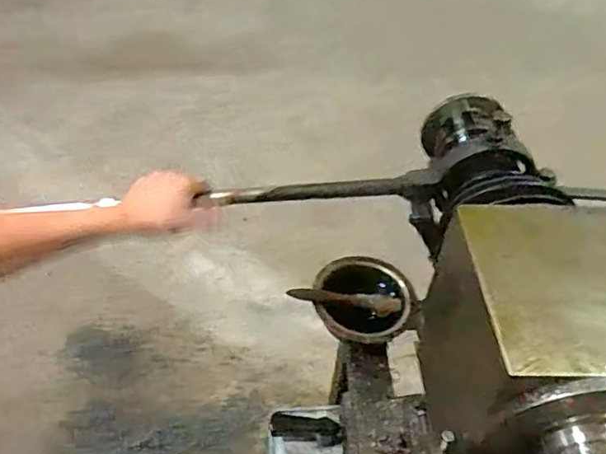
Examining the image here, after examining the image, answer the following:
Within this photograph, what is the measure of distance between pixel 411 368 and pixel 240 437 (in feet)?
2.57

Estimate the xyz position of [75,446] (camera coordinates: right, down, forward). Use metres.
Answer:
(-0.552, 0.532, 1.354)

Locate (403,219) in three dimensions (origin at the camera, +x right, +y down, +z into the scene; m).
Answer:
(0.331, -0.024, 1.862)

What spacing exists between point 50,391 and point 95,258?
0.40 meters

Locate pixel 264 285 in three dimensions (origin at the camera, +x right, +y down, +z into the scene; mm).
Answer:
(-120, 182, 1741)

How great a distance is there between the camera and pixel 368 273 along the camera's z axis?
75.9cm

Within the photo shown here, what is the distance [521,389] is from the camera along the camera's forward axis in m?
0.40

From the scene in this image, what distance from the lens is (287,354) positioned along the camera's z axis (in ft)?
5.12

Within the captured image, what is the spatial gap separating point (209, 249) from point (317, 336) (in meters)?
0.45

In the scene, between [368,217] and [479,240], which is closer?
[479,240]

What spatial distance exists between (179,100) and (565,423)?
7.671 feet

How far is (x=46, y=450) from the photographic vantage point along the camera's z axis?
1355mm

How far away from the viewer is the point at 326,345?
61.92 inches

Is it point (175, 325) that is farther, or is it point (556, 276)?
point (175, 325)

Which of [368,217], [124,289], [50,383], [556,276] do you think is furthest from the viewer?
[368,217]

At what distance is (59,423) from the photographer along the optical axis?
55.42 inches

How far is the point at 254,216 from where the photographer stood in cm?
191.8

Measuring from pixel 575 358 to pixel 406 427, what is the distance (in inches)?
12.25

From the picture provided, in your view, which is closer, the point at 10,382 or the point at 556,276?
the point at 556,276

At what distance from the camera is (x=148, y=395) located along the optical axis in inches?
57.50

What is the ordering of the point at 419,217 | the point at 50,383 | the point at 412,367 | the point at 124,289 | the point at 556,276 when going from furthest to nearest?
the point at 124,289, the point at 50,383, the point at 412,367, the point at 419,217, the point at 556,276

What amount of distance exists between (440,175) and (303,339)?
103.5 cm

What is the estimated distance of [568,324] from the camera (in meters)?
0.42
